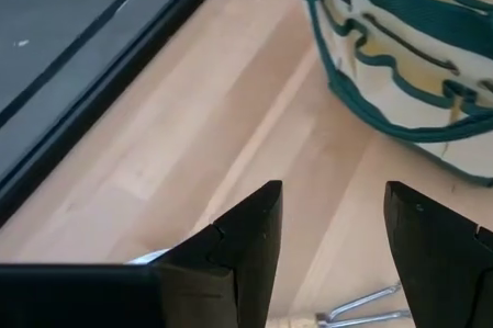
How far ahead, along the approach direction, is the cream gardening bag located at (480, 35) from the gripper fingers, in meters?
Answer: The remaining forward travel before the fingers are even with the cream gardening bag located at (480, 35) is 0.067 m.
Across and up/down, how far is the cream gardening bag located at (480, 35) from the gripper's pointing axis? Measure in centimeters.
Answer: To center the cream gardening bag located at (480, 35) on the tool axis, the gripper moves 7.0 cm right and 4.3 cm up.
